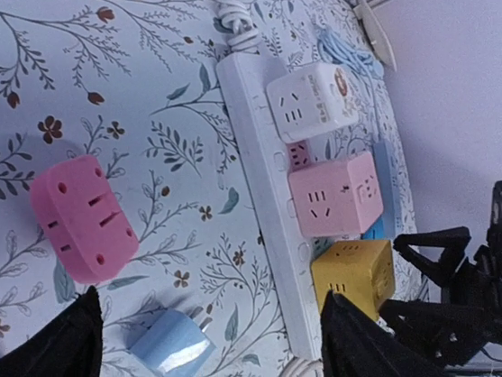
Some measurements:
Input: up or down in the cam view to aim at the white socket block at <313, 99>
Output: Up
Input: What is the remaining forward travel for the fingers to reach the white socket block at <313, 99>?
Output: ~6.5 in
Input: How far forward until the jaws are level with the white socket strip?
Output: ~7.8 in
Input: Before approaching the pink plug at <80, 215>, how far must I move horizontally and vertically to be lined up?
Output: 2.6 in to the left and 0.0 in up
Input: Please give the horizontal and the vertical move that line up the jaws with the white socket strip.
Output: 1.1 in to the right and 1.6 in up
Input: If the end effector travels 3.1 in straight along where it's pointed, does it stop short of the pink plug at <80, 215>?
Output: No
